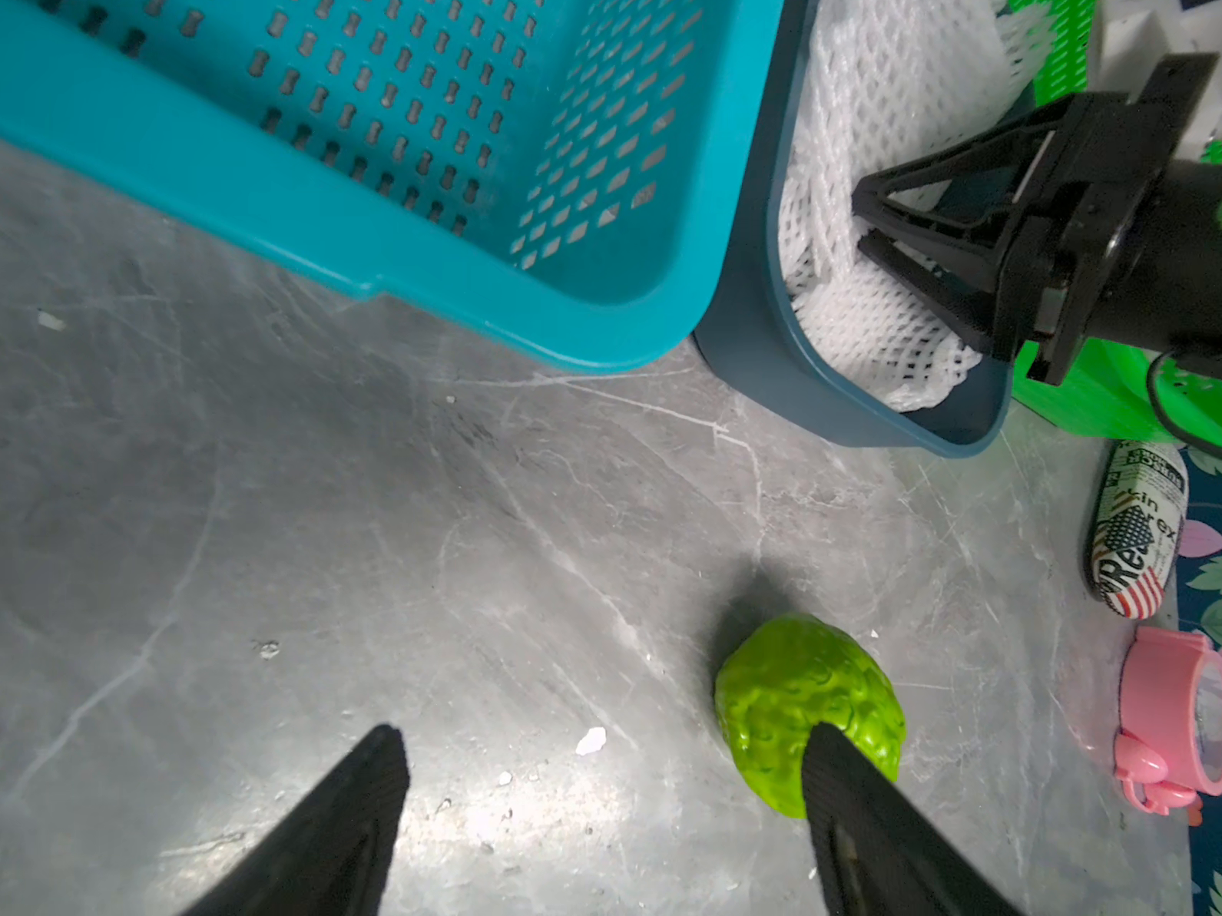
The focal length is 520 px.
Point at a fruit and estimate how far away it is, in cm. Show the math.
Position in the image: (795, 696)
Opposite edges: (726, 744), (888, 678)
Size in pixels = √((888 − 726)² + (744 − 678)²) = 175 px
Real size ≈ 6.8 cm
Depth = focal length × real size / size in pixels = 520 × 6.8 / 175 = 20.2 cm
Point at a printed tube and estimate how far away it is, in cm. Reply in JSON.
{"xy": [1134, 529], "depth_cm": 40.1}
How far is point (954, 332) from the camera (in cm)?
24.9
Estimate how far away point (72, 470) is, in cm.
14.1
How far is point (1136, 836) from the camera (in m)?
0.426
